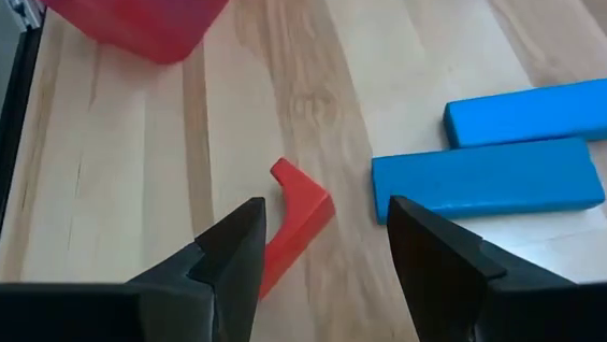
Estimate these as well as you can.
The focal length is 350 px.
> Estimate the camera's range to the blue block at (x=529, y=176).
6 inches
> Report the longest visible dimension of the blue block at (x=529, y=176).
4 inches
> teleop here, will the blue block at (x=529, y=176) fit between the pads at 2 inches open?
yes
> Depth to the red angled block at (x=309, y=205), please.
6 inches
